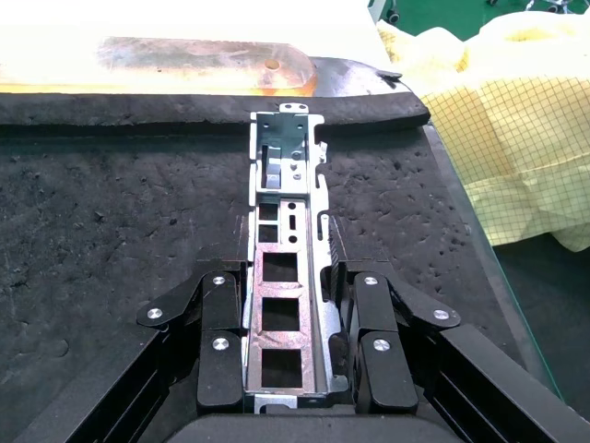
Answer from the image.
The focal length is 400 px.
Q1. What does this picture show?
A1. A black two-fingered gripper is around a long, narrow metal part with rectangular cutouts, over a worn dark mat, with yellow checked fabric off to the right.

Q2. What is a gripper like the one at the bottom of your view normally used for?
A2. It is normally used for grasping and holding objects so they can be moved.

Q3. which one is more distant pixel (x=260, y=348) or pixel (x=83, y=46)
A3. pixel (x=83, y=46)

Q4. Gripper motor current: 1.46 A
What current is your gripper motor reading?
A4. My gripper motor current reads 1.46 A.

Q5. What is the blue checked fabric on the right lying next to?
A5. The checked fabric on the right is yellow, not blue, and it lies next to the dark work surface.

